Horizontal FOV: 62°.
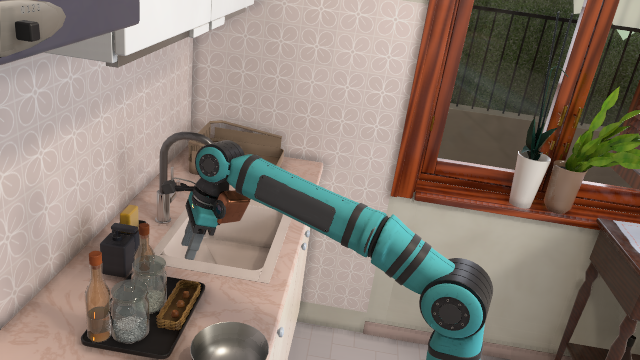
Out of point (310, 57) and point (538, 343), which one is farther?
point (538, 343)

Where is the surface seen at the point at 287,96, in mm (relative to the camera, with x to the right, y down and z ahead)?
(-140, -360, 2290)

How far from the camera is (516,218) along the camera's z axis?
239.9cm

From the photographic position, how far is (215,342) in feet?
4.037

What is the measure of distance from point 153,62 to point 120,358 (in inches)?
41.86

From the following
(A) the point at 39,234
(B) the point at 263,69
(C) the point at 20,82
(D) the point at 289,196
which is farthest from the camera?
(B) the point at 263,69

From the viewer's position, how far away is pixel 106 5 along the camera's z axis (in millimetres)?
536

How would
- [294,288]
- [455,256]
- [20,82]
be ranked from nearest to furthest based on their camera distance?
[20,82] < [294,288] < [455,256]

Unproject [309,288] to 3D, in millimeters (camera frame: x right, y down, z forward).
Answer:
(-53, 545, 2669)

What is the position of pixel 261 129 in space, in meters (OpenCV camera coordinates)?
(-0.260, -0.224, 2.363)

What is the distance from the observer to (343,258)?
2.579 m

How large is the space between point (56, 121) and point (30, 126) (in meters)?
0.105

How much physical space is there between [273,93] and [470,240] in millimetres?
1126

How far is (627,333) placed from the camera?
2027 mm

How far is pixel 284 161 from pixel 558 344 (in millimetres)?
1641

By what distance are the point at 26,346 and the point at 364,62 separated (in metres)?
1.569

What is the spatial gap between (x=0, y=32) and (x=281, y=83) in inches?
75.21

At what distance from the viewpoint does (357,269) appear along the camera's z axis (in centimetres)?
259.4

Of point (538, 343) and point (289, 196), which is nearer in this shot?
point (289, 196)

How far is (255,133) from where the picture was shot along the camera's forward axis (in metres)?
2.331

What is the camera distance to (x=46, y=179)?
51.78 inches

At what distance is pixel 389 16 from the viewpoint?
2115mm

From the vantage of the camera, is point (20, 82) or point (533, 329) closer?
point (20, 82)
